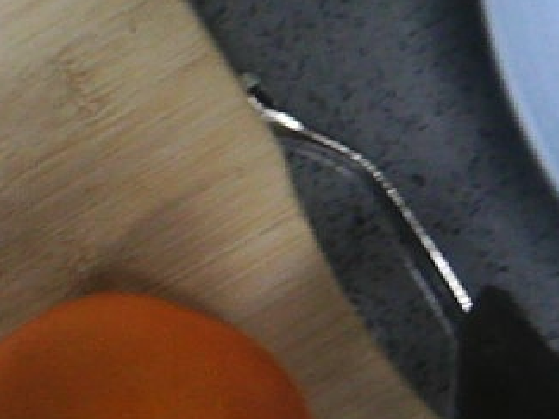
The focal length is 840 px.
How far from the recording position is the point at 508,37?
0.629 ft

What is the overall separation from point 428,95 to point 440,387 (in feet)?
0.230

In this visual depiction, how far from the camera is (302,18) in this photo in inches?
8.20

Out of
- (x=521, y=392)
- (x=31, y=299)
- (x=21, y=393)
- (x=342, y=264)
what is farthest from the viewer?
(x=342, y=264)

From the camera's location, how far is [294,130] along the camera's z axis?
20.1cm

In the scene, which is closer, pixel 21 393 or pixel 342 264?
pixel 21 393

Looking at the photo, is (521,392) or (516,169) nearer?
(521,392)

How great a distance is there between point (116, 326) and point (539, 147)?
10.1 cm

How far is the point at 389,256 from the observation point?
208mm

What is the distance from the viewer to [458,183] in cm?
21.1

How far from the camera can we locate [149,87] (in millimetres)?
188

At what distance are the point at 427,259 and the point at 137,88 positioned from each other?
0.080 metres

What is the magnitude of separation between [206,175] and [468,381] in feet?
0.312

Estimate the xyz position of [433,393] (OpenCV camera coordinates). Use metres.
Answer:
(0.036, 0.044, 0.207)

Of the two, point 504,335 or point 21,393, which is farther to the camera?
point 21,393

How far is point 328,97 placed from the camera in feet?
0.683

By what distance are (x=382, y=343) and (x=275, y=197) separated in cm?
4.6

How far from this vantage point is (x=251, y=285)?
189mm

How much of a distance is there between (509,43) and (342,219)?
0.176 ft

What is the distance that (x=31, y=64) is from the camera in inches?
7.26

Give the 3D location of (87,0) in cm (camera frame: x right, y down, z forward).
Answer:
(-4.3, -4.7, 18.7)

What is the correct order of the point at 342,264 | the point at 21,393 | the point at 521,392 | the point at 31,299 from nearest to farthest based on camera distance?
1. the point at 521,392
2. the point at 21,393
3. the point at 31,299
4. the point at 342,264

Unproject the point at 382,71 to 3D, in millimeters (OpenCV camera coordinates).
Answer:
(25, -34, 211)
